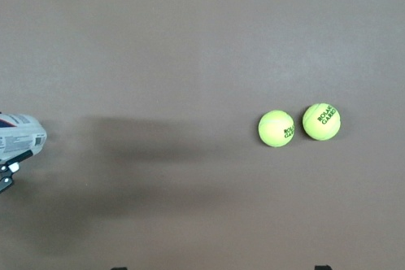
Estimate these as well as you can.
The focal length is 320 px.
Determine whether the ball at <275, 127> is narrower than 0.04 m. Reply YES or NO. NO
